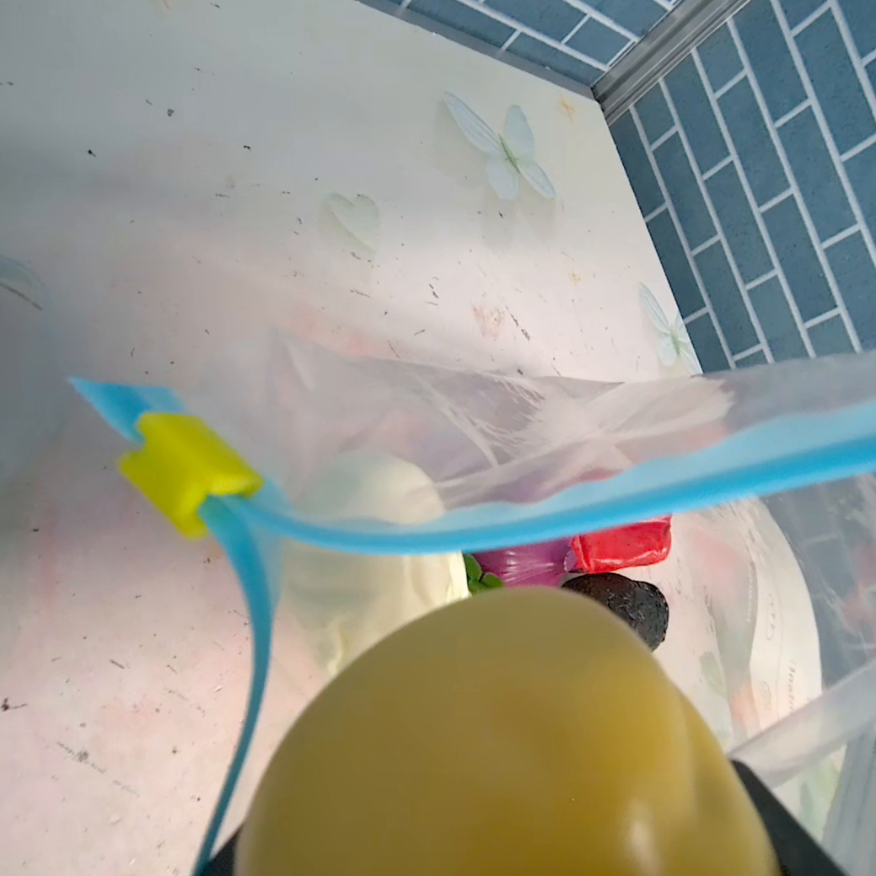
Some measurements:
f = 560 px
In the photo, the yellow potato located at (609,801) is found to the right of the gripper.
